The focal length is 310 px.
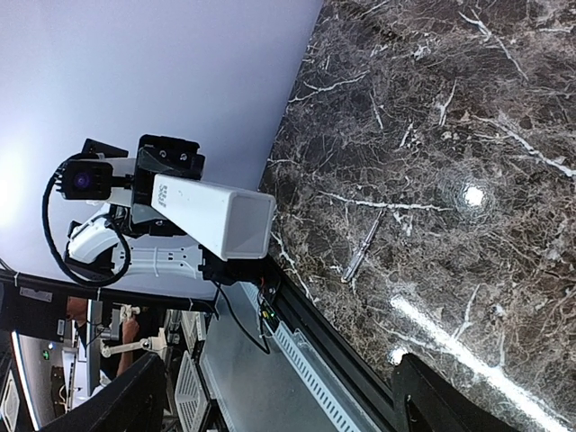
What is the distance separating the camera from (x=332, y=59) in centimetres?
61.3

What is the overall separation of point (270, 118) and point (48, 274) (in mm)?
755

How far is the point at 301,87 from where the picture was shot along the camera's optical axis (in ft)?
2.333

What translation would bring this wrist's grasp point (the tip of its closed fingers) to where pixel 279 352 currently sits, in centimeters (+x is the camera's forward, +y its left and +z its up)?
(48.7, 0.0, -22.0)

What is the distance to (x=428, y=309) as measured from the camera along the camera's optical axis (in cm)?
33.4

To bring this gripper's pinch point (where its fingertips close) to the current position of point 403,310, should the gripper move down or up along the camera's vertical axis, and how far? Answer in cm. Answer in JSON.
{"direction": "down", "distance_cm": 7.0}

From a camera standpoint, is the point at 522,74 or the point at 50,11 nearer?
the point at 522,74

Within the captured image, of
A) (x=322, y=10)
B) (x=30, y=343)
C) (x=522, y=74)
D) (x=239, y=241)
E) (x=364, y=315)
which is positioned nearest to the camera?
(x=239, y=241)

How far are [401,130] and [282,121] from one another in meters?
0.398

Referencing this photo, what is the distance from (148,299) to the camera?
2.683ft

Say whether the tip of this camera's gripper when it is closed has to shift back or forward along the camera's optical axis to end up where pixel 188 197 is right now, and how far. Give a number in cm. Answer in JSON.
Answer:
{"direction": "forward", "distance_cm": 6.8}

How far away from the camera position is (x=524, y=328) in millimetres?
227

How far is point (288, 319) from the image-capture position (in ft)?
1.896

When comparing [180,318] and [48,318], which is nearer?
[48,318]

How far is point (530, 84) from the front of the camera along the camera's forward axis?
24.9 cm

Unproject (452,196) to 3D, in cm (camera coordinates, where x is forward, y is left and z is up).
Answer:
(33.5, -21.0, 2.4)

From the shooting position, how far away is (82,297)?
0.723 meters

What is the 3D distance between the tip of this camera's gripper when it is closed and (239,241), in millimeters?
57

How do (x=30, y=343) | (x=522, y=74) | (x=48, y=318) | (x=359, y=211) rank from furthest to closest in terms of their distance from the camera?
1. (x=30, y=343)
2. (x=48, y=318)
3. (x=359, y=211)
4. (x=522, y=74)

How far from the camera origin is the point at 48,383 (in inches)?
155.60

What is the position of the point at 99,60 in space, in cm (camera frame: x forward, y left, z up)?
(57.6, 42.2, 36.6)

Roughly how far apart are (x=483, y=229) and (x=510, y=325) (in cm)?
11.0

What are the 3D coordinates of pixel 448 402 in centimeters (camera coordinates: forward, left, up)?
(6.0, -4.3, -4.7)

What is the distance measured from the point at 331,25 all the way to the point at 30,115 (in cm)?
75.9

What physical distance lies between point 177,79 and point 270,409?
2.561 ft

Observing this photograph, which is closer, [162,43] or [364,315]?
[364,315]

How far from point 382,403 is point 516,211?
29.7 cm
